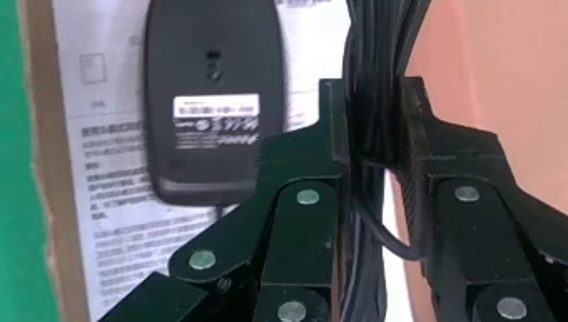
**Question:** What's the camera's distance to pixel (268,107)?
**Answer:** 0.330 m

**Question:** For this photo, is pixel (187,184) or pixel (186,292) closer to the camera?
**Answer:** pixel (186,292)

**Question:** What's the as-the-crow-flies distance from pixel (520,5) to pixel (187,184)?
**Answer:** 0.172 m

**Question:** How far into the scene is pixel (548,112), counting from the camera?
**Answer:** 0.332 m

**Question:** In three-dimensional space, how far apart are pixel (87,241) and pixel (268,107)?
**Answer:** 0.095 m

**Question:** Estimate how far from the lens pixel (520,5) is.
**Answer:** 0.329 m

